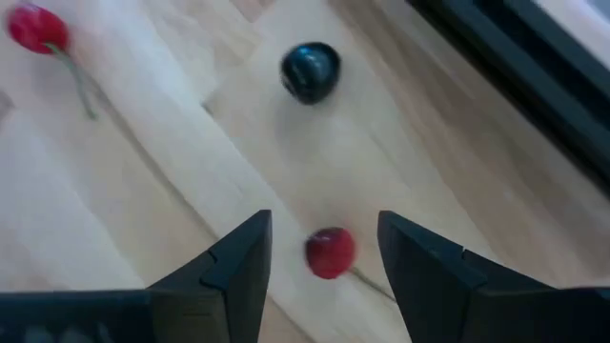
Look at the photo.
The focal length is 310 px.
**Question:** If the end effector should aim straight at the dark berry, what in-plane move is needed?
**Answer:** left 8 millimeters, then up 50 millimeters

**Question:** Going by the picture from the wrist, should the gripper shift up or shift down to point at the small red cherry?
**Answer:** down

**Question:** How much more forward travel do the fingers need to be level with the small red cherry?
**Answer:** 11 millimeters

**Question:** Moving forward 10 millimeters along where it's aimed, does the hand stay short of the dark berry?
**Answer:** yep

